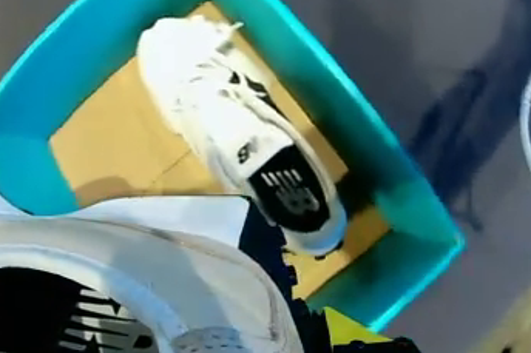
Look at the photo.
| the shoe @ 210,93 span across | 2.8 inches |
